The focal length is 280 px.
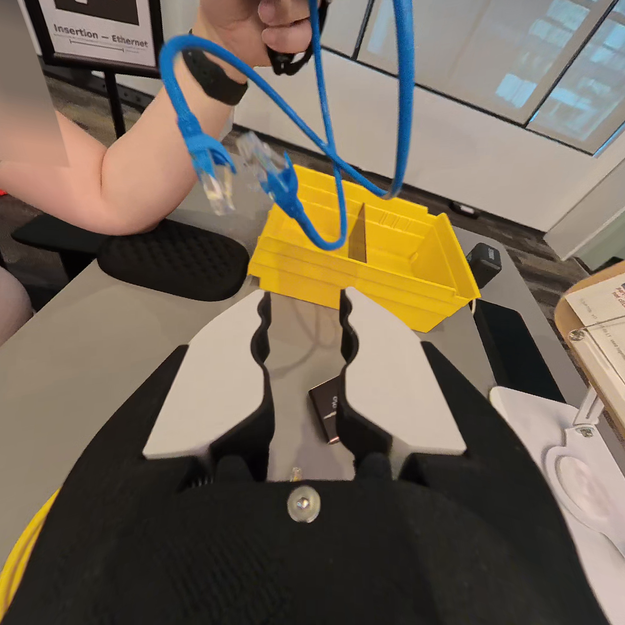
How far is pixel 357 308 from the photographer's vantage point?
0.111 meters

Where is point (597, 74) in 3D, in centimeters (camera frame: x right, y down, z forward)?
(213.9, -179.3, 212.2)

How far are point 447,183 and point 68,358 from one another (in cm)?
317.4

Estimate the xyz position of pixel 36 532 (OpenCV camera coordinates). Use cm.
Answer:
(-18.2, 14.5, 18.4)

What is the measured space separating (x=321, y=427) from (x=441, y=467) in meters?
0.256

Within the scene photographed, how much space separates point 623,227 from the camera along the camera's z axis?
2598 millimetres

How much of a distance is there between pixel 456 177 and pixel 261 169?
10.301 feet

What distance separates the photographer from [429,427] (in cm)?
6.8

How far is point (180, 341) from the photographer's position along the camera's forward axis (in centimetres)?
31.8

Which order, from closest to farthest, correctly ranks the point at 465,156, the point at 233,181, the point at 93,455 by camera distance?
the point at 93,455, the point at 233,181, the point at 465,156

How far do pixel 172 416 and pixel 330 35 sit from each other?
291.2 cm

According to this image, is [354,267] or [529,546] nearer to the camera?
[529,546]

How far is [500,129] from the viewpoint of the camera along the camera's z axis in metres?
2.375

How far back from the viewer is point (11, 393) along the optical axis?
24.2cm

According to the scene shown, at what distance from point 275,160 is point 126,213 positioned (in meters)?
0.292

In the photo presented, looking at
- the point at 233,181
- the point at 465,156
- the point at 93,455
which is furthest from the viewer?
the point at 465,156

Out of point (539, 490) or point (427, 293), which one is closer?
point (539, 490)

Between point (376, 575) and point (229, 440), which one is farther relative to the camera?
point (229, 440)

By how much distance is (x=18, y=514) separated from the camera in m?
0.199

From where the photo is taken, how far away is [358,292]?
4.78 inches

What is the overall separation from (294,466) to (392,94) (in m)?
2.854

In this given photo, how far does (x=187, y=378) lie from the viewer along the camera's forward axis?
0.080 metres

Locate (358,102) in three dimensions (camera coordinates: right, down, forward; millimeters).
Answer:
(380, -1753, 2326)
